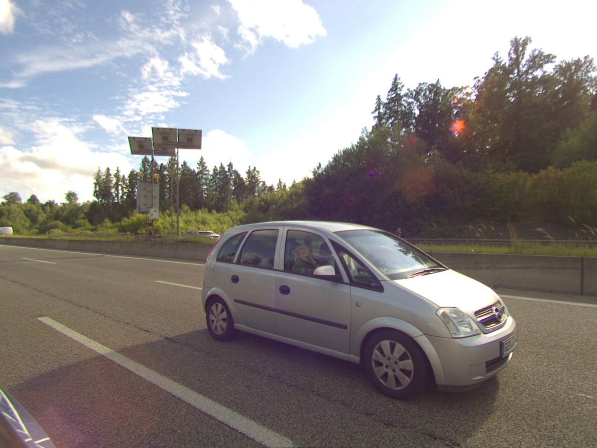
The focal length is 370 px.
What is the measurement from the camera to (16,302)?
318 inches

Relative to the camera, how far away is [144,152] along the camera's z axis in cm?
2447

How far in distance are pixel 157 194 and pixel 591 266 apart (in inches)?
917

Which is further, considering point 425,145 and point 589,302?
point 425,145

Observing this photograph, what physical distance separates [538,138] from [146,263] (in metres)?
60.7

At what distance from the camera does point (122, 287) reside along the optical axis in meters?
10.1

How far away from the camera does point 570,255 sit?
838 cm

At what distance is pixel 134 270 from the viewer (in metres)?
14.3

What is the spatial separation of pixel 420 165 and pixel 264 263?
110 ft

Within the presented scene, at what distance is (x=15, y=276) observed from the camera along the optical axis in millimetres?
13136

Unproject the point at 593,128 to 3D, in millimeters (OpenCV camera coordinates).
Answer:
(33550, -10506, 41452)

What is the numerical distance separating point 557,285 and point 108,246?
26.2 meters

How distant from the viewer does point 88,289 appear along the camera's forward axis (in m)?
9.76

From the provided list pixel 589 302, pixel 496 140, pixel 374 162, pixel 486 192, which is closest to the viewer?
pixel 589 302

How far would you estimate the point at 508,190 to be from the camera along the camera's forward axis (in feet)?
103

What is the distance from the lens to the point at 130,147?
2394cm

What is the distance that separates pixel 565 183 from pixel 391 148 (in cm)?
1470

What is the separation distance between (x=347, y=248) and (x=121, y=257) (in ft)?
65.1

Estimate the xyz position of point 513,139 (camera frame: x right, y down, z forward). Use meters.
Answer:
(33.13, -12.56, 56.34)

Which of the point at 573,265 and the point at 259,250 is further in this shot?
the point at 573,265

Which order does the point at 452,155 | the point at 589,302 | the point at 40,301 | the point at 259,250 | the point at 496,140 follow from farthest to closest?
the point at 452,155 → the point at 496,140 → the point at 40,301 → the point at 589,302 → the point at 259,250

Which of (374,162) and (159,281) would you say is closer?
(159,281)

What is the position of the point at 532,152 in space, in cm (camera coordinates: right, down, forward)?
(3526, -1044, 5519)
